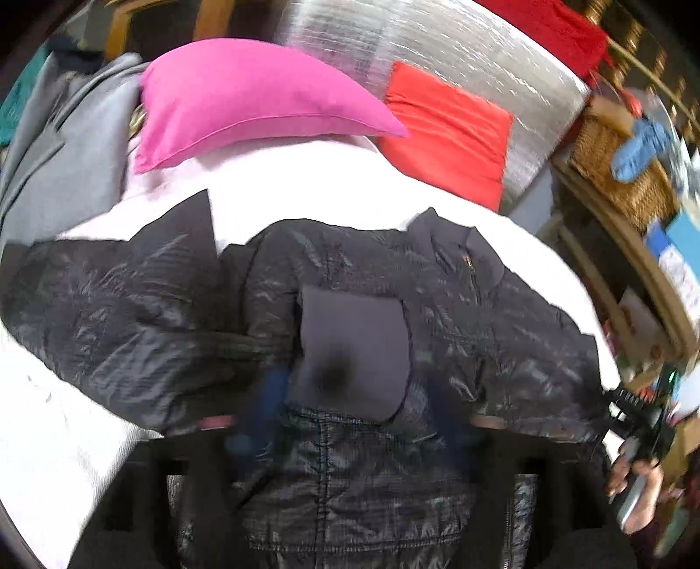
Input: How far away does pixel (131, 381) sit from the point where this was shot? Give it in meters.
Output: Approximately 0.105 m
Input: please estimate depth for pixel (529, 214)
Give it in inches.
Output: Approximately 35.4 in
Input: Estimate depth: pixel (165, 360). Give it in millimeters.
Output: Approximately 113 mm
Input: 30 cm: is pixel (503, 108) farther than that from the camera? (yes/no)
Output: Yes
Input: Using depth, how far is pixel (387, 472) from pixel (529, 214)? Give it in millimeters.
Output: Approximately 1142 mm
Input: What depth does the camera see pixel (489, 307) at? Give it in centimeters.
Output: Approximately 29.9 cm
